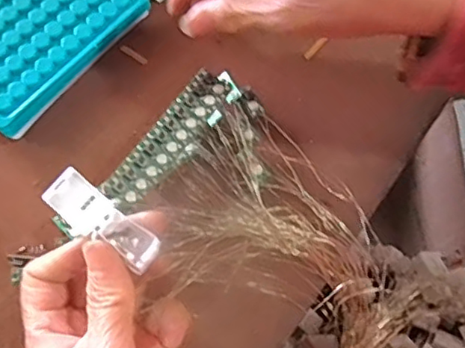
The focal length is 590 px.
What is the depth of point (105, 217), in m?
0.254
